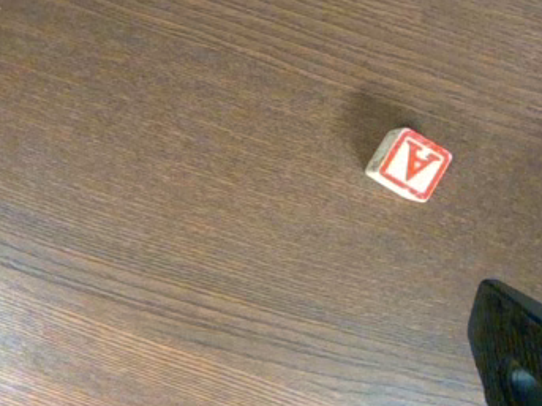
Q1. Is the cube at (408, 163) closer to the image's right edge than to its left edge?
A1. yes

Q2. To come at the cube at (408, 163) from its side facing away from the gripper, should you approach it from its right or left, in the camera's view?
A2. right

